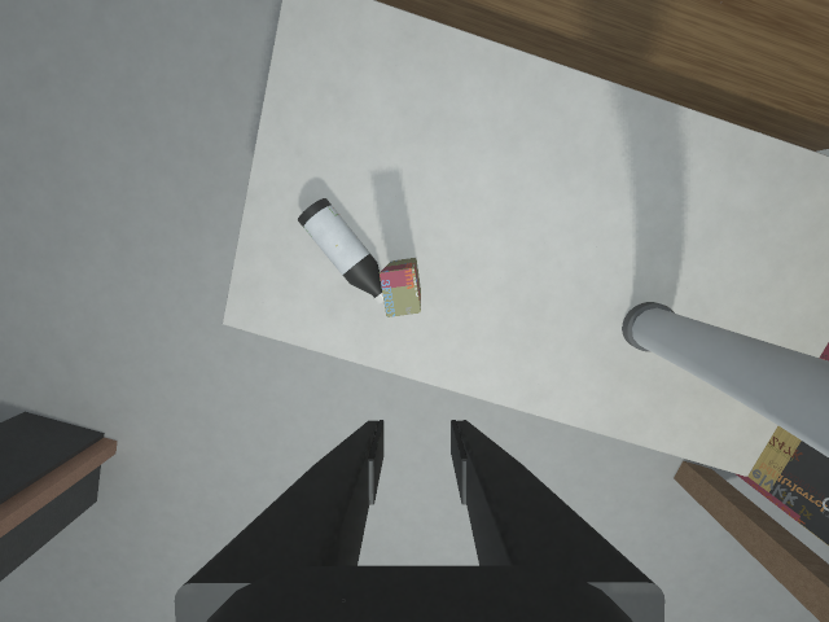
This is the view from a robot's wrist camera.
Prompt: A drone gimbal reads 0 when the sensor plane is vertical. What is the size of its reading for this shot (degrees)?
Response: 77°

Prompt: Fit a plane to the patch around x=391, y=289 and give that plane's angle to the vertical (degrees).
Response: 90°

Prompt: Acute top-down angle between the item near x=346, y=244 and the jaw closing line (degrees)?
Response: 52°

